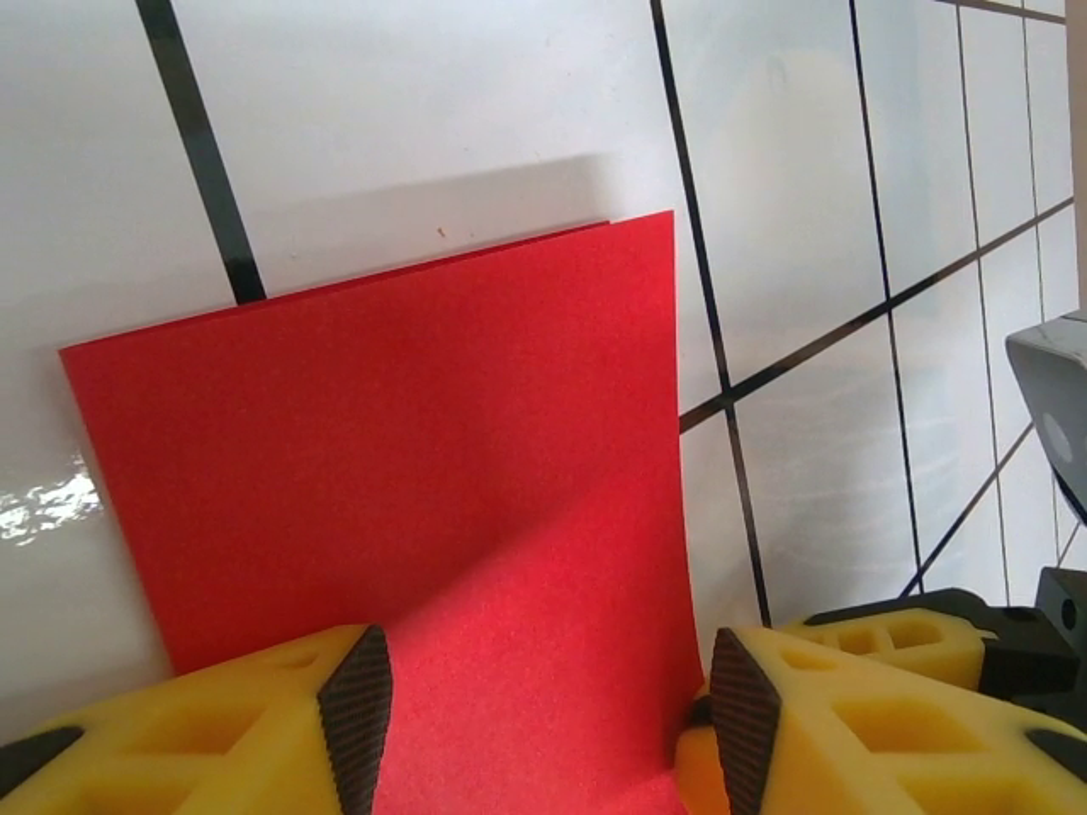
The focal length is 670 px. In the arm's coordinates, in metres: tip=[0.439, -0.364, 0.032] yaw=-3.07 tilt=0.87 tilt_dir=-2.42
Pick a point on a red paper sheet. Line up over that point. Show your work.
Red paper sheet: pixel (428, 450)
Where the gripper would land: (463, 624)
Gap right in the picture ≈ -0.008 m
Gap up in the picture ≈ 0.028 m
Picture right, in the arm's axes = (cos(yaw), sin(yaw)) = (cos(-3.07), sin(-3.07)) = (-0.997, -0.072)
Picture up, in the arm's axes = (-sin(yaw), cos(yaw)) = (0.072, -0.997)
Move = gap right × picture right + gap up × picture up = -0.008 × (-0.997, -0.072) + 0.028 × (0.072, -0.997) = (0.010, -0.027) m
Target = tip + move = (0.439, -0.364) + (0.010, -0.027) = (0.449, -0.391) m
Length of the move = √(0.010² + (-0.027)²) = 0.029 m
Lined up to begin with (within 0.02 m)? 0.029 ≥ 0.02, so no
